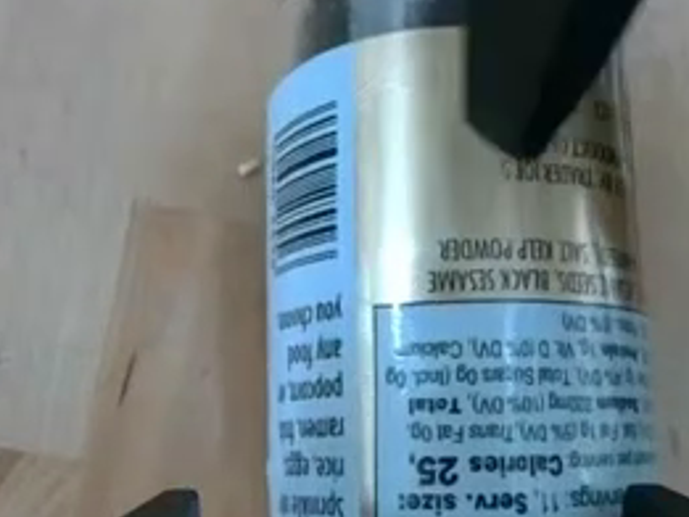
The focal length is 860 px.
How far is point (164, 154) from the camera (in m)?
0.16
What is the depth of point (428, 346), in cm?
10.7
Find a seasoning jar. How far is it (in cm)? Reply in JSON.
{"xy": [463, 402], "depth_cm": 10.6}
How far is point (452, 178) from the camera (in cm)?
11.0
